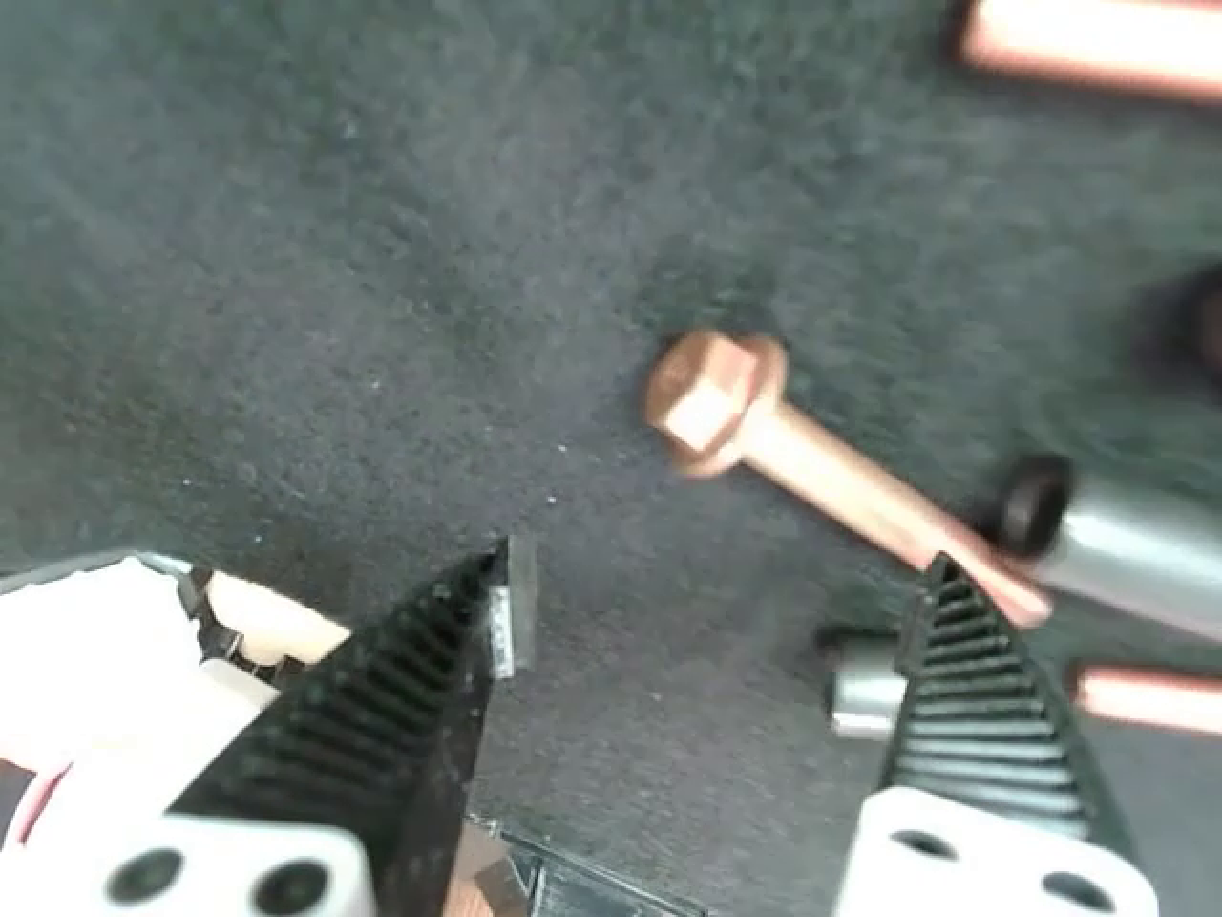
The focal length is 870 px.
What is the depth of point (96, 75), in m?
0.12
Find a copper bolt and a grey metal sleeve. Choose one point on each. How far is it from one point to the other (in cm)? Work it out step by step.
Copper bolt: pixel (715, 400), depth ~ 11.7 cm
Grey metal sleeve: pixel (1135, 549), depth ~ 11.6 cm
Offset across the image ~ 5.9 cm
Depth offset = 11.7 - 11.6 = 0.1 cm
Distance = sqrt(offset across the image**2 + depth offset**2) = sqrt(5.9**2 + 0.1**2) = 5.9 cm
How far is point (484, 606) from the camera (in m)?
0.11
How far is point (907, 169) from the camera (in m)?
0.10
